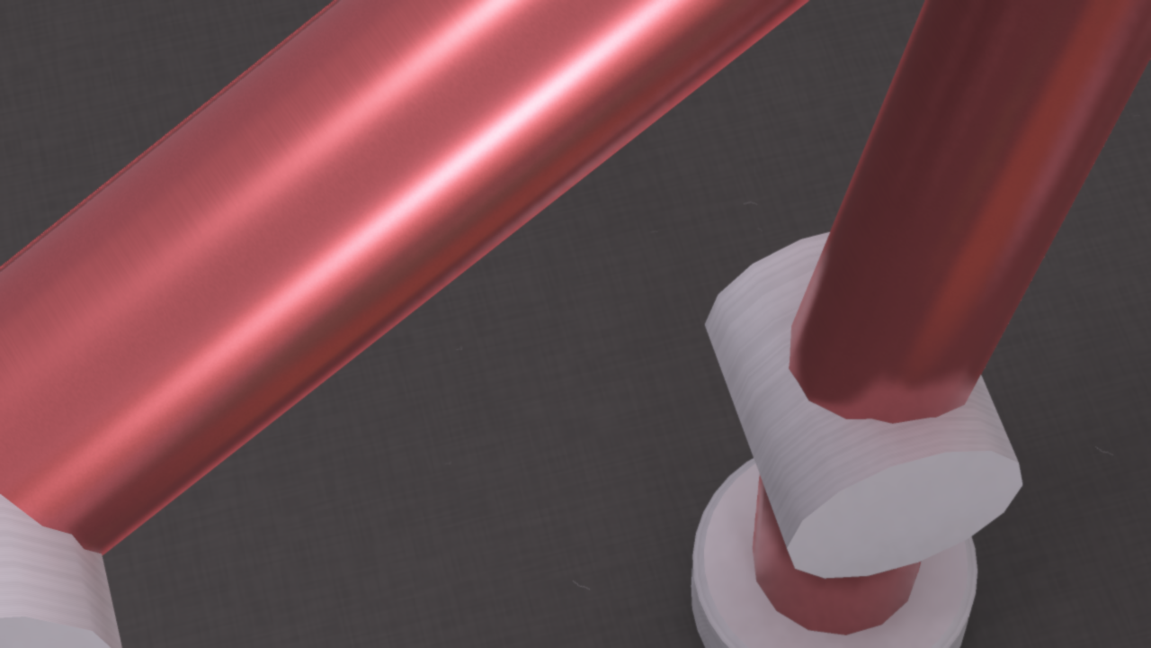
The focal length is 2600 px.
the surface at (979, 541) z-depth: 100 centimeters
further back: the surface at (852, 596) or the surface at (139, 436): The surface at (852, 596)
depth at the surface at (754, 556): 96 centimeters
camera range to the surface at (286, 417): 104 centimeters
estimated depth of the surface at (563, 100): 52 centimeters
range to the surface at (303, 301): 53 centimeters
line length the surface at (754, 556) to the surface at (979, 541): 10 centimeters
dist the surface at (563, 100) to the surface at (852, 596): 43 centimeters
